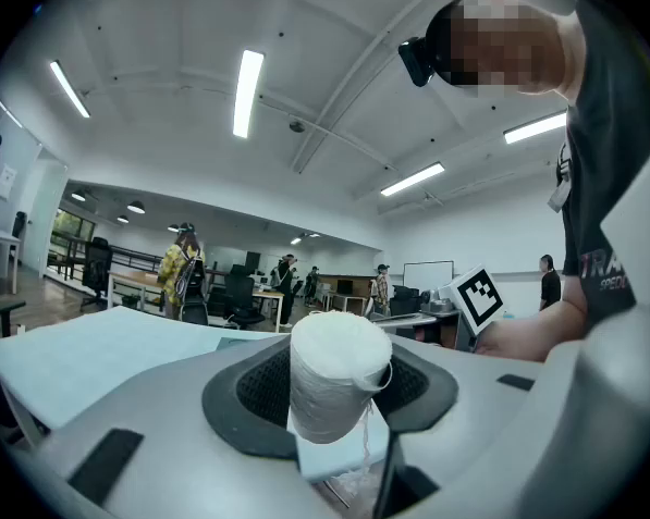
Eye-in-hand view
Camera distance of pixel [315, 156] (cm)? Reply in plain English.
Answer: Relative to the camera, pixel [315, 156] sits at a depth of 289.6 centimeters.
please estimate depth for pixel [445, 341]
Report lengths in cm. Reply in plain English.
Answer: The range from the camera to pixel [445, 341] is 16.5 centimeters.
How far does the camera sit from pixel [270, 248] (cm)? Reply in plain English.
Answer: From the viewpoint of this photo, pixel [270, 248] is 604.8 centimeters away.
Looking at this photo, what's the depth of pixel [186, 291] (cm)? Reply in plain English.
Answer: Relative to the camera, pixel [186, 291] sits at a depth of 142.1 centimeters.
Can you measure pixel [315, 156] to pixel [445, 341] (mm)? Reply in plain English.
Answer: As the crow flies, pixel [315, 156] to pixel [445, 341] is 3485 millimeters.
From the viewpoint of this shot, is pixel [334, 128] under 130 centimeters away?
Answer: No
